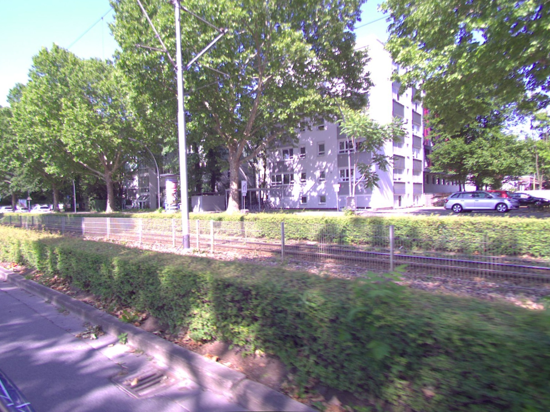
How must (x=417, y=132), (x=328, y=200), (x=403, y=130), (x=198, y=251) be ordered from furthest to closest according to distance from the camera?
1. (x=417, y=132)
2. (x=328, y=200)
3. (x=403, y=130)
4. (x=198, y=251)

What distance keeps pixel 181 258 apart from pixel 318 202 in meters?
29.9

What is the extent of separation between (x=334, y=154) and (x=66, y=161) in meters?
38.0

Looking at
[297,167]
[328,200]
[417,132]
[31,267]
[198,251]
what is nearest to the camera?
[31,267]

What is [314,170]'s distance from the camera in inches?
1513

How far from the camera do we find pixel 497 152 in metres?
36.4

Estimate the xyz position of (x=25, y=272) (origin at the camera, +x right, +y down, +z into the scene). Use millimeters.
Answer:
(-5703, 1469, 7700)

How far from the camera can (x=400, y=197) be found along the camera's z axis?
1558 inches

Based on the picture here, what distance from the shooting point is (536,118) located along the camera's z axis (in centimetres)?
4021

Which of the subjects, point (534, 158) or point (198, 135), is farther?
point (534, 158)

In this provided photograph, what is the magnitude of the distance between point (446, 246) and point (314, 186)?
98.7 feet

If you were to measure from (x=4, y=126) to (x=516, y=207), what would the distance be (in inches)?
2518

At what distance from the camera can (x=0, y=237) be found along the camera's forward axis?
29.0 ft

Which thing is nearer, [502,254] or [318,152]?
[502,254]

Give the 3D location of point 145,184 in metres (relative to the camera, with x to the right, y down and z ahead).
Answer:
(-23.23, -3.66, 60.86)

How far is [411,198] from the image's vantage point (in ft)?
137

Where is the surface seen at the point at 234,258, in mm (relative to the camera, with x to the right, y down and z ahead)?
(-1069, 1348, 9105)

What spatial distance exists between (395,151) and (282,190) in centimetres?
1326

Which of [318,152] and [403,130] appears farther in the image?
[318,152]

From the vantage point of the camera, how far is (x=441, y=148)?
1557 inches

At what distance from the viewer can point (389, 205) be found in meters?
36.4

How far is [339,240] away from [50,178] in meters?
63.0

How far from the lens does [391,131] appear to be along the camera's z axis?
23198 mm
